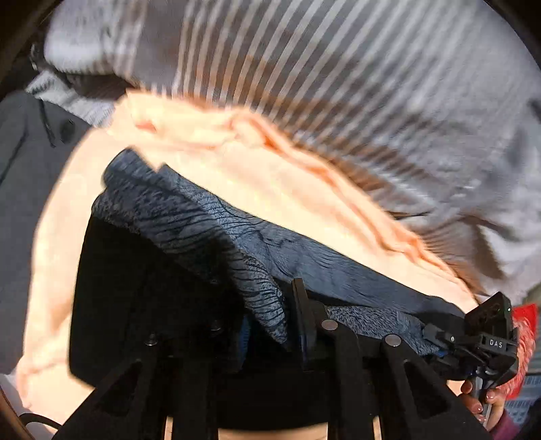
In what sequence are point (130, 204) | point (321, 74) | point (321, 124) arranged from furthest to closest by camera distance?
point (321, 124)
point (321, 74)
point (130, 204)

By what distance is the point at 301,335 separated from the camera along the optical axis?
0.238ft

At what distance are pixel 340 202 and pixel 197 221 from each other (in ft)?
0.498

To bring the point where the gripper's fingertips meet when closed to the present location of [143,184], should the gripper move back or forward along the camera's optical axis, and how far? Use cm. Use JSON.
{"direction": "back", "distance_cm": 2.7}

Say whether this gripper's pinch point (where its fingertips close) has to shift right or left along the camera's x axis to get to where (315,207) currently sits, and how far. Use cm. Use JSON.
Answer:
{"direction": "right", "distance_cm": 4.2}

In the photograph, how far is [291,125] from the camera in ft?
0.623

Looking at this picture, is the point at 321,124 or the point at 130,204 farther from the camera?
the point at 321,124

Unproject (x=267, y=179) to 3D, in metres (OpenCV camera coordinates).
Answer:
(-0.003, -0.045, 0.179)

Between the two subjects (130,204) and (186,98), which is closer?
(130,204)

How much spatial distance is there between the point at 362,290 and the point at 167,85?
277mm

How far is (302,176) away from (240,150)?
0.064 metres

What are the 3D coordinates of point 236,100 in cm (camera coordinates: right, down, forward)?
(-3.5, -12.8, 17.4)

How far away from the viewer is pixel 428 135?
151 millimetres

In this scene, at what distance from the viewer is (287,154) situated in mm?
189

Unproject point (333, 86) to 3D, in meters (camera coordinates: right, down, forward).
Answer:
(0.055, -0.127, 0.146)

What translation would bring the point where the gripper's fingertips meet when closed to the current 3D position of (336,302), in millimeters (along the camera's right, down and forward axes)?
(54, 25, 30)

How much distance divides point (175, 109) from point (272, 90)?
0.308ft

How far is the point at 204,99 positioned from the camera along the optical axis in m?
0.164

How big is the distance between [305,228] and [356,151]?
0.103m

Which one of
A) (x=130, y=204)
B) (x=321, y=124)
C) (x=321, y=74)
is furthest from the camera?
(x=321, y=124)

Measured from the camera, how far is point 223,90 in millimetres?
166

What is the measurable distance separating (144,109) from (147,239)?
0.132 metres

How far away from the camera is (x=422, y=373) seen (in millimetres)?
46

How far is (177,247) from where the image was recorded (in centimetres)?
10.9

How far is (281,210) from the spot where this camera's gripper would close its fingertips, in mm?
72

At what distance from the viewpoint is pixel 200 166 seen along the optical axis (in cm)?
15.6
